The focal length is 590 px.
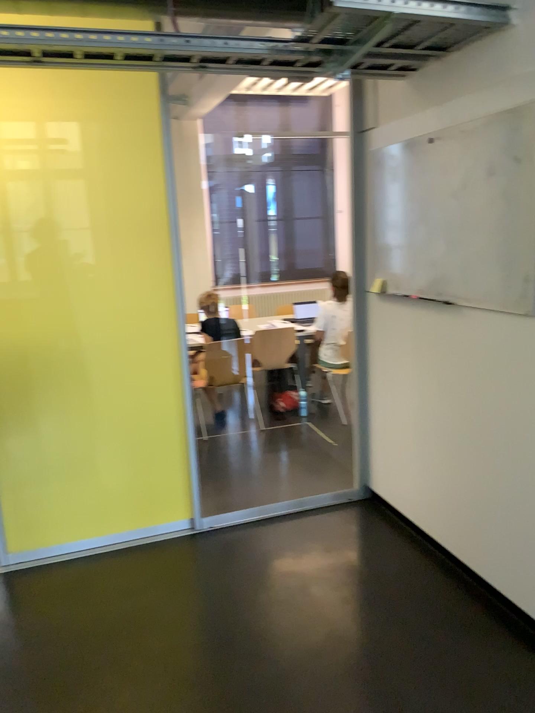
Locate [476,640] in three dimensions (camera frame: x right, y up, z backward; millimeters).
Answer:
(836, -1162, -2355)

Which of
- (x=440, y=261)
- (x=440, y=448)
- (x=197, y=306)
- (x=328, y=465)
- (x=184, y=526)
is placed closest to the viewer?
(x=440, y=261)

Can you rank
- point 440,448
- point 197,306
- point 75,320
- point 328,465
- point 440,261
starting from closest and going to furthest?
point 440,261
point 440,448
point 75,320
point 328,465
point 197,306

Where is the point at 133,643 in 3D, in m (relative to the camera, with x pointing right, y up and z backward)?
(-0.55, -1.22, -2.44)

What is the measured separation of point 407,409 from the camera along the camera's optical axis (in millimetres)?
3092

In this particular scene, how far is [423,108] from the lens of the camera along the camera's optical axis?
2.67 meters

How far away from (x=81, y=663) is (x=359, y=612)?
45.6 inches

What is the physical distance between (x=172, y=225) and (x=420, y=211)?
1.24 metres

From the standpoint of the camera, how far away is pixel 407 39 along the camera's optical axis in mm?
2223

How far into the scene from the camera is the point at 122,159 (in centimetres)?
295

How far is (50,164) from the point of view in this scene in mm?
2857

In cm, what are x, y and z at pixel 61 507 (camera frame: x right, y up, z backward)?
(-110, -85, -317)

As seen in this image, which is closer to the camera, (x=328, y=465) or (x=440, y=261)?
(x=440, y=261)

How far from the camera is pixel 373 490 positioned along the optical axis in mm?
3578

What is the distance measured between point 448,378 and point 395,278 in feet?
2.02

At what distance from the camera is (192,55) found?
92.9 inches

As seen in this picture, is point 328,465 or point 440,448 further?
point 328,465

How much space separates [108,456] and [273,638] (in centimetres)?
132

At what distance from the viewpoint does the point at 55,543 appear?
3189 millimetres

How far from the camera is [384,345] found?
3264 millimetres

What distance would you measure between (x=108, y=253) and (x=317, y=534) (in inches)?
73.4

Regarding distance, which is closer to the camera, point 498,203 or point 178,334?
point 498,203

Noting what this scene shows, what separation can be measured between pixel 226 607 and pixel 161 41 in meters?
2.36
